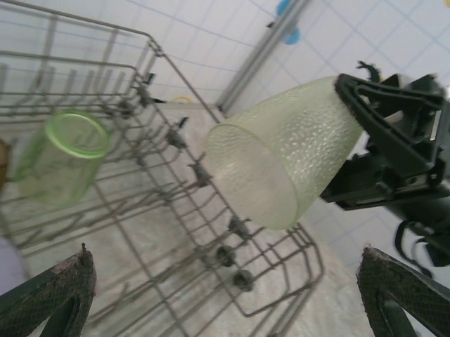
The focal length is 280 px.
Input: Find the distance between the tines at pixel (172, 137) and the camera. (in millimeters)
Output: 464 mm
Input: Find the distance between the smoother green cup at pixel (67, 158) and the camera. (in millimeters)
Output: 273 mm
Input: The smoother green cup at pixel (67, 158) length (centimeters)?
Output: 11.9 cm
